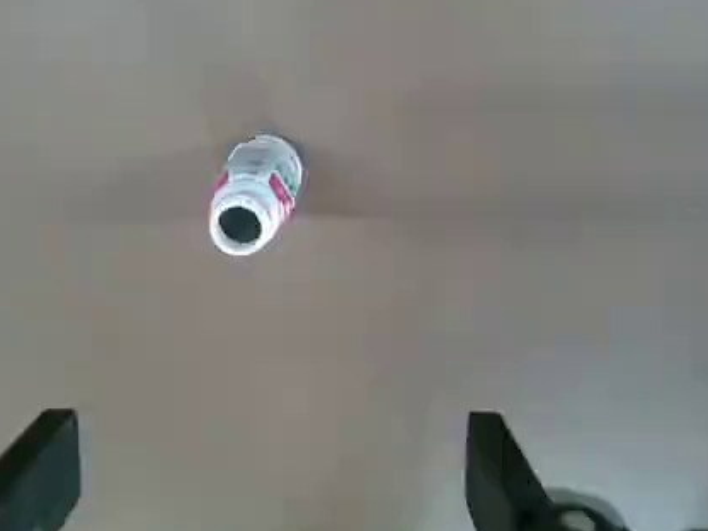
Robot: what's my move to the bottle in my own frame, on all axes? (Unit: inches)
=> left by 1.5 in, up by 0.9 in, forward by 11.1 in
